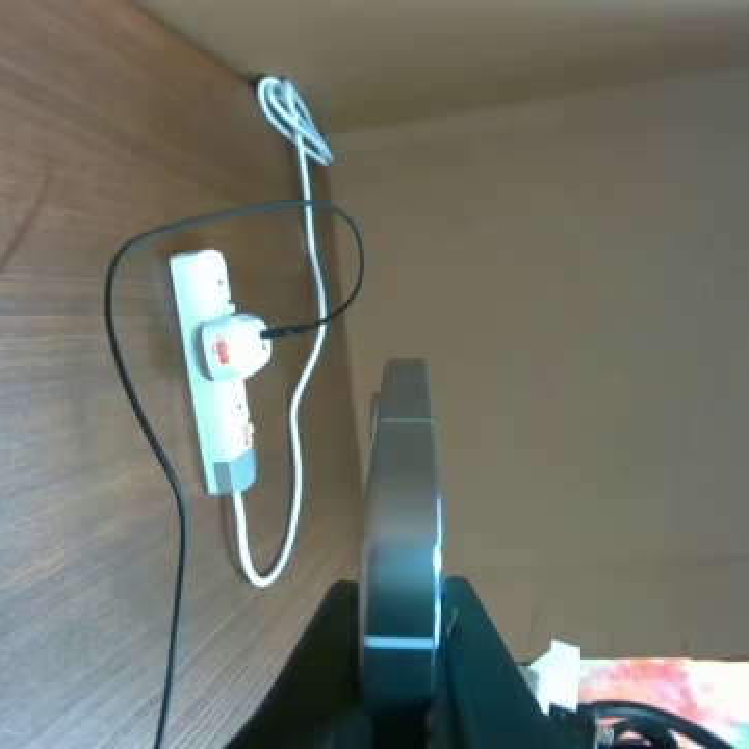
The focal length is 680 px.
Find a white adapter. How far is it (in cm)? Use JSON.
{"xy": [227, 352], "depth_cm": 52.2}
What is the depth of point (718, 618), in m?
0.903
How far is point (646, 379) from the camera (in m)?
0.871
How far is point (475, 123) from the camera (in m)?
0.873
